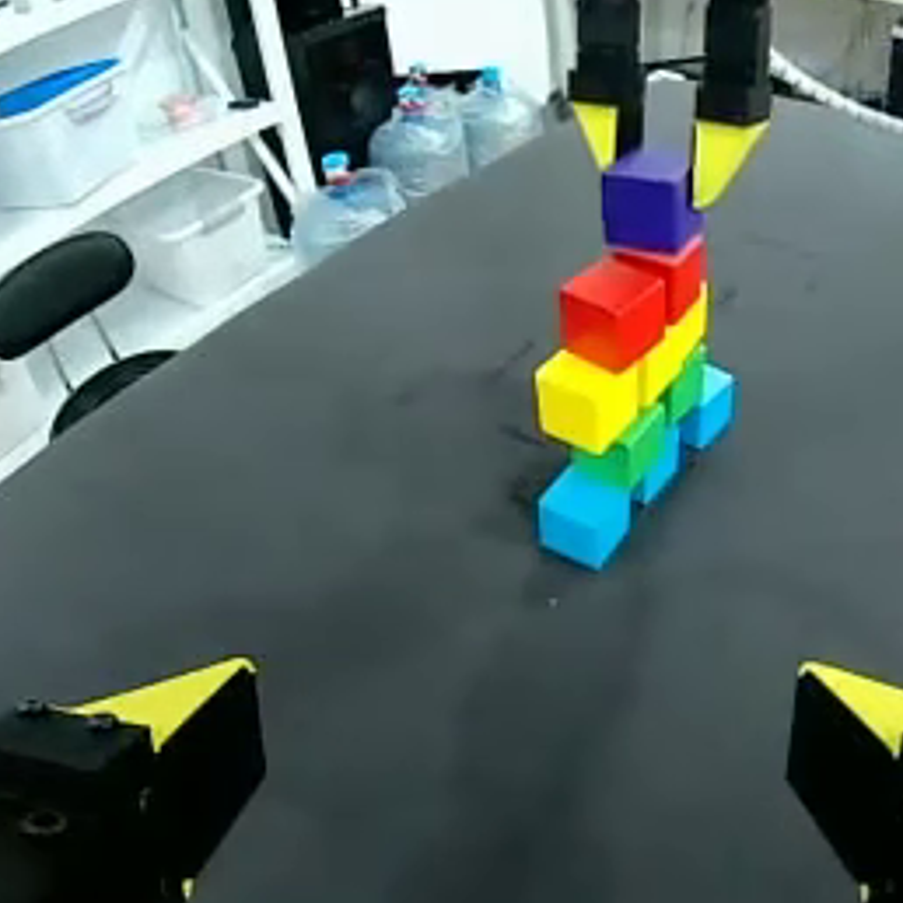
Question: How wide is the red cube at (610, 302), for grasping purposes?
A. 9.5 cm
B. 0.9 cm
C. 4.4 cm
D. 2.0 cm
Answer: C. 4.4 cm

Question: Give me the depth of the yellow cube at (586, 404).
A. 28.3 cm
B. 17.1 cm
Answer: A. 28.3 cm

